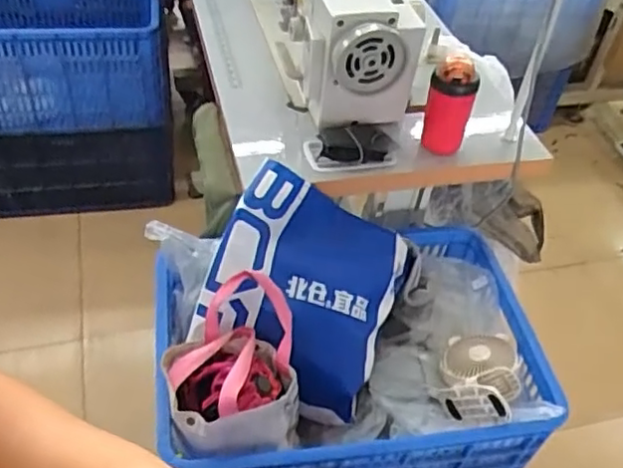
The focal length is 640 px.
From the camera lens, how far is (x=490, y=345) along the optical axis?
1.058 metres

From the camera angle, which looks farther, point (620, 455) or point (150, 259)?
point (150, 259)

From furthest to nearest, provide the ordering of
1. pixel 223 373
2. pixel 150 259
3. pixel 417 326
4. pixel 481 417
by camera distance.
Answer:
1. pixel 150 259
2. pixel 417 326
3. pixel 481 417
4. pixel 223 373

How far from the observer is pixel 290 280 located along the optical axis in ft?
3.084

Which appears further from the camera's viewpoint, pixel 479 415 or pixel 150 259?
pixel 150 259

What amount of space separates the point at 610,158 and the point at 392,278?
62.91 inches

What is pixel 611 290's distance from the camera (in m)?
1.925

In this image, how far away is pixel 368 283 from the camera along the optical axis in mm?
983

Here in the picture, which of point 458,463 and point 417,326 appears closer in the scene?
point 458,463

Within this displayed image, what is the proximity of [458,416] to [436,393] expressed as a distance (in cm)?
4.5

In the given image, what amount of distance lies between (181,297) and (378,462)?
0.384 m

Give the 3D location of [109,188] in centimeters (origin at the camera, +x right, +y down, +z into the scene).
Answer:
(-59.5, -13.4, 188.7)

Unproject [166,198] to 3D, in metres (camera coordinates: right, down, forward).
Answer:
(-0.445, -0.108, 1.963)

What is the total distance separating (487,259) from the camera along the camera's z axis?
1141mm

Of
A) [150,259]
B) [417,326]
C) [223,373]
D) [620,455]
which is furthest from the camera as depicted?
[150,259]

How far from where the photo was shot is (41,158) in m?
1.758

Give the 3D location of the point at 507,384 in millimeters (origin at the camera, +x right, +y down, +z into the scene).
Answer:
(287, 221, 938)

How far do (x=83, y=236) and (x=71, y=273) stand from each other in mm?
118

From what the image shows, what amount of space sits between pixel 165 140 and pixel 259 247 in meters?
0.911

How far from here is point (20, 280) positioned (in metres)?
1.760

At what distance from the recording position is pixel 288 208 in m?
0.954

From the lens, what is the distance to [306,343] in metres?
0.929

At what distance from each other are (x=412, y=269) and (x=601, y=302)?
1.080m
